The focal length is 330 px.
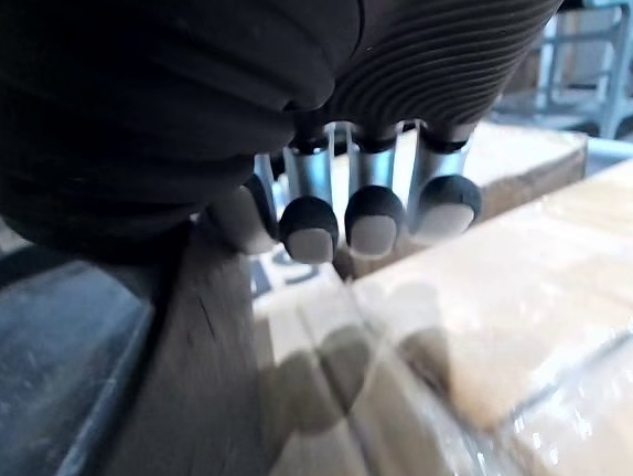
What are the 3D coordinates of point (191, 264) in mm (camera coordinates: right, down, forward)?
(-25, 5, 67)

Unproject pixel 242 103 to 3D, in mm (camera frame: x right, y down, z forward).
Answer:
(-12, -22, 57)

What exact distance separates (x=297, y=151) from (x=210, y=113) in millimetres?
54

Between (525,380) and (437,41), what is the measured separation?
110mm

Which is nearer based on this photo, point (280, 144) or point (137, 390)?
point (137, 390)

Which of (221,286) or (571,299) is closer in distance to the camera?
(221,286)

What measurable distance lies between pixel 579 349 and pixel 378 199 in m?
0.091

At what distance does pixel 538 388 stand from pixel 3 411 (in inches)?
8.61

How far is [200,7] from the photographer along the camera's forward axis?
4.3 cm

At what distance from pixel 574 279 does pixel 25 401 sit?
0.250 metres

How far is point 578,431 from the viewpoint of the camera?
0.310ft

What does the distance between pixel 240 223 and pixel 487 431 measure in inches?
3.91

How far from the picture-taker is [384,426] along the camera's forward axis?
108mm

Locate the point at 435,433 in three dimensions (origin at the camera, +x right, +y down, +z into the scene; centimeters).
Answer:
(3.8, 6.2, 10.3)

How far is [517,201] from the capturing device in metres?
0.240

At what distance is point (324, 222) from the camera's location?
10.4 centimetres

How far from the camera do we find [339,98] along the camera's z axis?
0.082 meters

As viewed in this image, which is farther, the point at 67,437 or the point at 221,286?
the point at 67,437

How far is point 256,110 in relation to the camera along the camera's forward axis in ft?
0.195

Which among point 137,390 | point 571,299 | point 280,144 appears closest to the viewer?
point 137,390

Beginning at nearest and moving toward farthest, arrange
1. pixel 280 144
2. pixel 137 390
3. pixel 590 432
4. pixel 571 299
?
pixel 137 390, pixel 280 144, pixel 590 432, pixel 571 299

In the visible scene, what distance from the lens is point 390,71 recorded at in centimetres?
7.1

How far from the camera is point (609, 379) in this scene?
0.105m
